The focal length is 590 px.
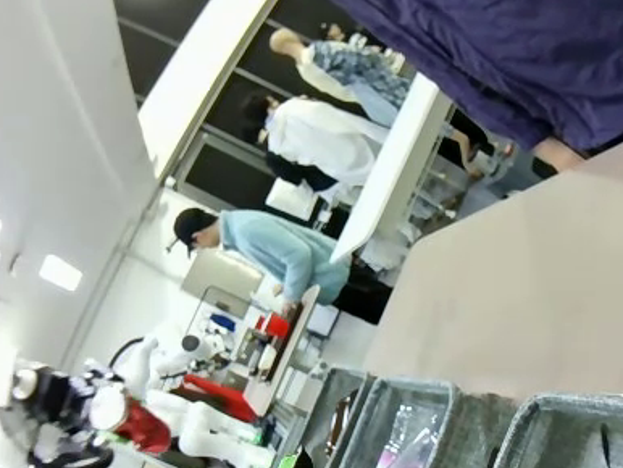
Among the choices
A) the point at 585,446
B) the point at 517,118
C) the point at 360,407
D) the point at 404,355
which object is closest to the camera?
the point at 585,446

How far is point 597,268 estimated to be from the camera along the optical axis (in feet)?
1.71

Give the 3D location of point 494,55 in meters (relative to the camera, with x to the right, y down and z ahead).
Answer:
(0.191, -0.193, 0.589)

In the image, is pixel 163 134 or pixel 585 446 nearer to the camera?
pixel 585 446

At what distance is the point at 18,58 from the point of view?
254.4 centimetres

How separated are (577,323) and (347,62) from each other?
10.483 feet

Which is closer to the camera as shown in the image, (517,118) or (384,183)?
(517,118)

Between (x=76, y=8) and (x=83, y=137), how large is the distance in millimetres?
1099

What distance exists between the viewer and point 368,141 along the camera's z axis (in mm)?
3773

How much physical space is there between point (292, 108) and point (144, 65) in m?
3.08

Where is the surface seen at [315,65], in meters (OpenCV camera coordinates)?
(0.015, -1.044, 3.548)

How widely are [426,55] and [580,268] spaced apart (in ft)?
1.01

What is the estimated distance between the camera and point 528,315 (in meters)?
0.62

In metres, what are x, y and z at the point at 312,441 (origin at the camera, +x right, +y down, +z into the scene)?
(-0.002, 0.382, 1.044)

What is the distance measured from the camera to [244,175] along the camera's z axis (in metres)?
6.25

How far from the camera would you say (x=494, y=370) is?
63.0 cm

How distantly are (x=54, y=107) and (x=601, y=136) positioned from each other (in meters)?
3.18

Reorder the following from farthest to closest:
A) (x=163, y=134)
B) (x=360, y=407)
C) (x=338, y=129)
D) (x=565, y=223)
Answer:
(x=163, y=134)
(x=338, y=129)
(x=360, y=407)
(x=565, y=223)

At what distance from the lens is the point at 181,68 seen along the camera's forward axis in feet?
20.42

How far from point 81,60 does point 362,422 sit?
3130mm

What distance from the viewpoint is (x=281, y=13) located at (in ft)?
20.44

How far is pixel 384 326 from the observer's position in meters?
1.15

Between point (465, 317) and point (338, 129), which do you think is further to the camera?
point (338, 129)
